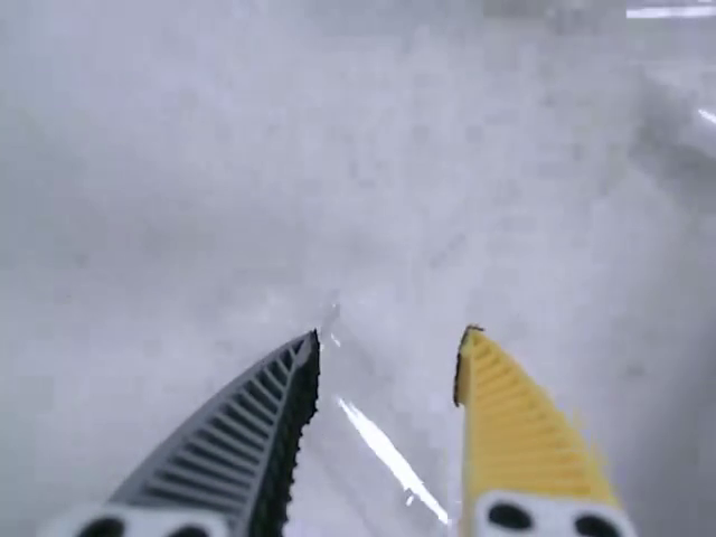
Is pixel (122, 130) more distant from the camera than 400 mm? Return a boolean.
false

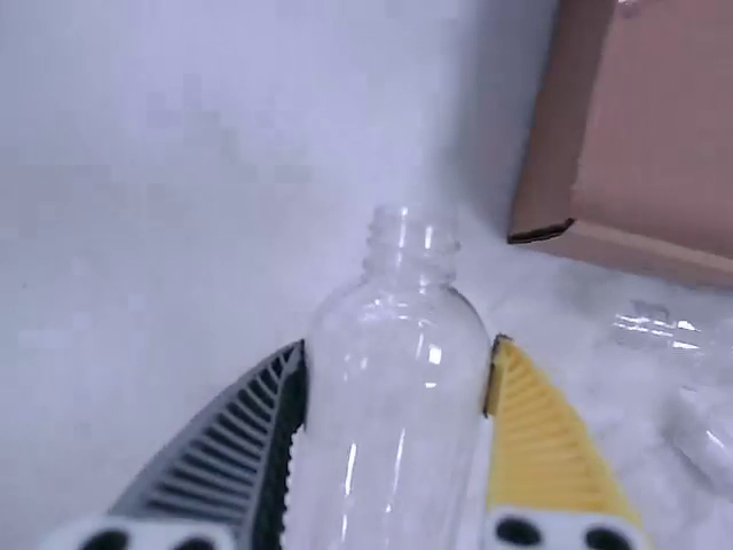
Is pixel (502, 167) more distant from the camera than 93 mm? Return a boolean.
true

